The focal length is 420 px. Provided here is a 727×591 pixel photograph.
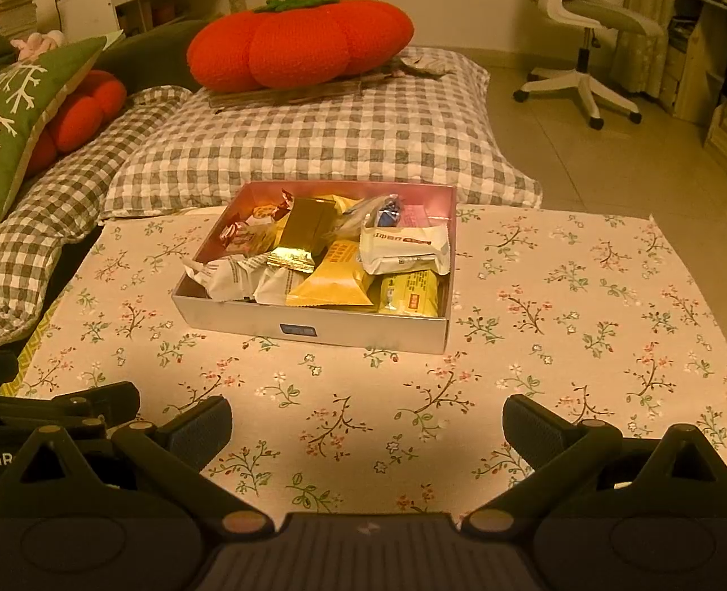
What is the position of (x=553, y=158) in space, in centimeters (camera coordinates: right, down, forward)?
(62.5, -45.4, 123.8)

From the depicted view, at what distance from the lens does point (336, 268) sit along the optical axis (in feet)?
1.147

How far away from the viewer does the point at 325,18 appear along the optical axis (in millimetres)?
511

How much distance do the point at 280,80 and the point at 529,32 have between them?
1.928 metres

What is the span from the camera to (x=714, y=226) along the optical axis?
995 mm

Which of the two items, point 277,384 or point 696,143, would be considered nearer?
point 277,384

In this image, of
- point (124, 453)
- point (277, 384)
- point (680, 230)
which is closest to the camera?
point (124, 453)

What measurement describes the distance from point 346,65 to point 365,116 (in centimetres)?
8.8

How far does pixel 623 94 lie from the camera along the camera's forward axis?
5.559 ft

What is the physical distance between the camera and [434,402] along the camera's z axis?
0.318 m

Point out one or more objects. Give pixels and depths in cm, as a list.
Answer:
- gold bar [306, 234]: 37.5 cm
- floral tablecloth [568, 313]: 37.1 cm
- office chair [585, 26]: 113.9 cm

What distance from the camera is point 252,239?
393 mm

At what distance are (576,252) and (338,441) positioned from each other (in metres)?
0.331

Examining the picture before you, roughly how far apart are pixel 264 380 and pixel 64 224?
15.77 inches

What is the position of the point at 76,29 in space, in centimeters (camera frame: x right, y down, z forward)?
(-98.7, -92.0, 97.0)

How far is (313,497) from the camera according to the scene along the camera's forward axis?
0.272 m

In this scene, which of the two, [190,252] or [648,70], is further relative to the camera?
[648,70]

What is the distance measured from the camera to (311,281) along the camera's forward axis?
345mm
